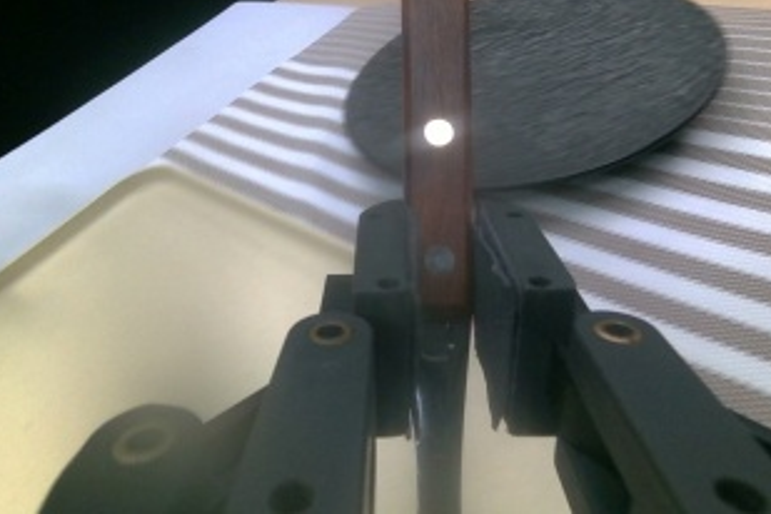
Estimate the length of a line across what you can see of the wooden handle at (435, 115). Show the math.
True size ≈ 1.1 cm
Edges: (404, 116), (466, 115)
Size in the image = √((466 - 404)² + (116 - 115)²) = 62 px
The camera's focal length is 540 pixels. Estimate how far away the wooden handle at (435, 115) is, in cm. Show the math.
Distance = focal length · true size / size in the image = 540 · 1.1 / 62 = 9.6 cm
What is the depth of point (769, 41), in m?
0.29
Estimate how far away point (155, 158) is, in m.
0.40
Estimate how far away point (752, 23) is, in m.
0.32
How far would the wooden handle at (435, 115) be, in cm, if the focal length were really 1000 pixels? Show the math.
Distance = focal length · true size / size in the image = 1000 · 1.1 / 62 = 17.7 cm
